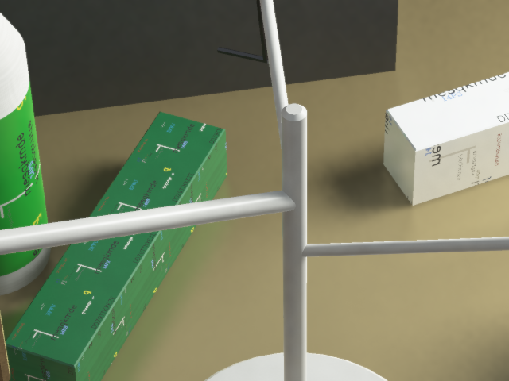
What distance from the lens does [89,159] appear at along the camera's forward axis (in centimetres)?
116.4

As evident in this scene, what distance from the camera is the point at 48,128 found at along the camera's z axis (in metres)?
1.184

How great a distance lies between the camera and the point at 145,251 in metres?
1.056

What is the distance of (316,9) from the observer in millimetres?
1172

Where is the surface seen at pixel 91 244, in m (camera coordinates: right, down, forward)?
(-0.088, 0.029, 1.060)

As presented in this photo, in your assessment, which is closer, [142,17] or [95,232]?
[95,232]

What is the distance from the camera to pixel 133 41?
1165mm

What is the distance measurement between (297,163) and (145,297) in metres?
0.253

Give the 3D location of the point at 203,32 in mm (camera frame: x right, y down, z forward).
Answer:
(-30, -94, 1169)

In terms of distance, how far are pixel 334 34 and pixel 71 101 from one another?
0.538 feet

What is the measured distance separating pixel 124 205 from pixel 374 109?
7.47 inches

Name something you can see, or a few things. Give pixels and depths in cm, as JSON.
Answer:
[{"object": "box", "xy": [119, 268], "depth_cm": 104.7}]

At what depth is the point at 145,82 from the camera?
1188mm

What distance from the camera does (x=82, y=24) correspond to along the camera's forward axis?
1.149 meters

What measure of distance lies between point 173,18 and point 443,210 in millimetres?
195

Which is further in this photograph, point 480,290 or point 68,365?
point 480,290

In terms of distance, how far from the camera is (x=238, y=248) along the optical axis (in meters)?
1.109

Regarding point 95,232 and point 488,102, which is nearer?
point 95,232
